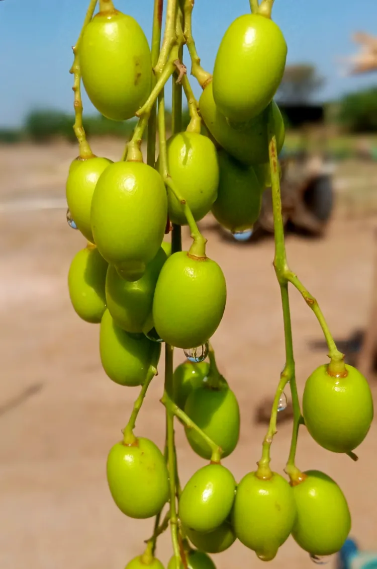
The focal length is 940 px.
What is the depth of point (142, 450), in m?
0.203
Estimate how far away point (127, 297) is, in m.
0.188
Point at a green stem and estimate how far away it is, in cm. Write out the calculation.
Pixel: (139, 399)
Endpoints: (125, 443), (159, 346)
Span in the image = √((159 − 125)² + (443 − 346)²) = 103 px
Actual span ≈ 2.2 cm
Distance from the camera = focal length × actual span ÷ span in the image = 940 × 2.2 ÷ 103 = 20.1 cm
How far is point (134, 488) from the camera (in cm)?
20.1
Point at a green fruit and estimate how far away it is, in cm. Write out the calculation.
Pixel: (129, 217)
Endpoints: (128, 279), (129, 162)
Span in the image = √((129 − 128)² + (279 − 162)²) = 117 px
Actual span ≈ 2.2 cm
Distance from the camera = focal length × actual span ÷ span in the image = 940 × 2.2 ÷ 117 = 17.7 cm
